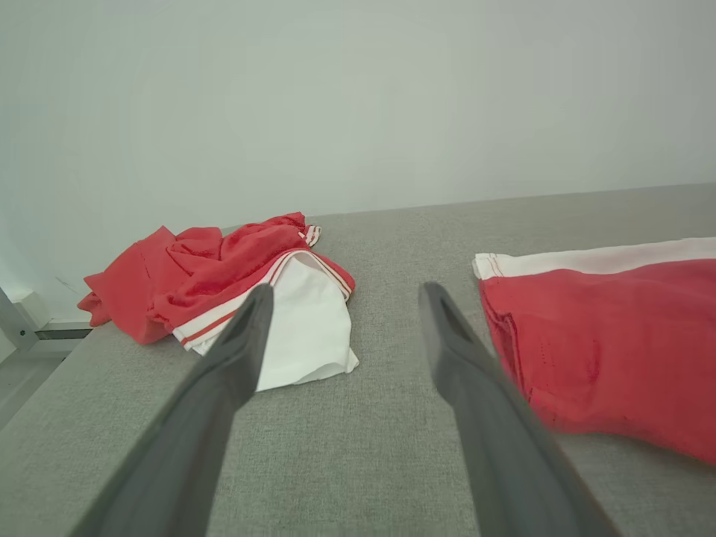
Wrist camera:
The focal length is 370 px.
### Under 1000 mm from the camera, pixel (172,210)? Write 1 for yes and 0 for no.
1

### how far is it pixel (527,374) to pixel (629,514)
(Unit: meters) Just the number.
0.08

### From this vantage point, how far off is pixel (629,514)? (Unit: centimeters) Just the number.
17

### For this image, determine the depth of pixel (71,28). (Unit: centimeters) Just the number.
57

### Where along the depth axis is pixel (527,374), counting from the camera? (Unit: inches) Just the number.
8

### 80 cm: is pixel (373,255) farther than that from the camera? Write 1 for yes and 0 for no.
0

